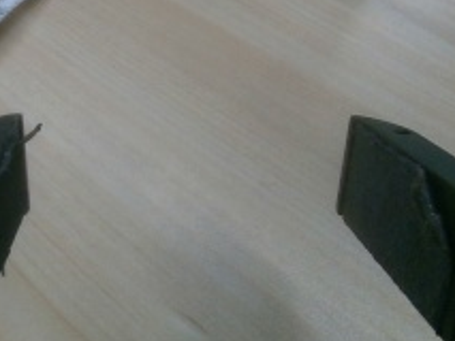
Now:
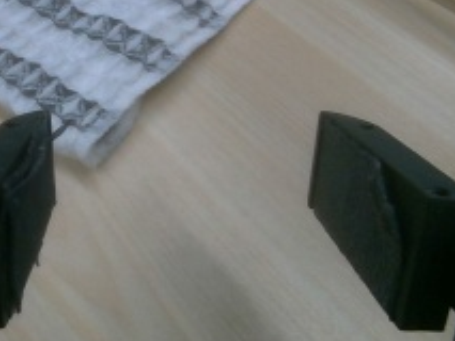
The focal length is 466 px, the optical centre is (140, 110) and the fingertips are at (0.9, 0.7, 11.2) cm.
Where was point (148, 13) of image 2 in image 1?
out of view
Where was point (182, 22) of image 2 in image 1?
out of view
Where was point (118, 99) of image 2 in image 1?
out of view
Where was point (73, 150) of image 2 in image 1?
out of view
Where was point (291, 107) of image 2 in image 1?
[119, 42]
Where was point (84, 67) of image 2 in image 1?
out of view
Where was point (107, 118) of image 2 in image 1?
out of view
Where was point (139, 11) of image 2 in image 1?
out of view
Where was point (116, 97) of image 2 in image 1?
out of view
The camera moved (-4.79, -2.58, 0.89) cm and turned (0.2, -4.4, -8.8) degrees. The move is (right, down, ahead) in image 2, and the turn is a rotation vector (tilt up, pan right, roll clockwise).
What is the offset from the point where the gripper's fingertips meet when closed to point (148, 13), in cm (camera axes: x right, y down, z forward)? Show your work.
Match in image 1: out of view, so can't triangulate
Depth: about 19.3 cm
Right of the camera = (x - centre x) * depth / focal length = (148 - 140) * 19.3 / 466 = 0.3 cm
Down from the camera = (y - centre y) * depth / focal length = (13 - 110) * 19.3 / 466 = -4.0 cm
From the fingertips = (right, down, depth) - fingertips = (0.3, -4.0, 19.3) - (0.9, 0.7, 11.2) = (-0.6, -4.7, 8.1) cm
If I closed now, would that point be between the fingertips? no
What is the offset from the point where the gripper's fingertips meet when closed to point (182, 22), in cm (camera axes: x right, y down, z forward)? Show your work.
Match in image 1: out of view, so can't triangulate
Depth: about 19.3 cm
Right of the camera = (x - centre x) * depth / focal length = (182 - 140) * 19.3 / 466 = 1.7 cm
Down from the camera = (y - centre y) * depth / focal length = (22 - 110) * 19.3 / 466 = -3.6 cm
From the fingertips = (right, down, depth) - fingertips = (1.7, -3.6, 19.3) - (0.9, 0.7, 11.2) = (0.8, -4.3, 8.1) cm
If I closed now, would that point be between the fingertips? no
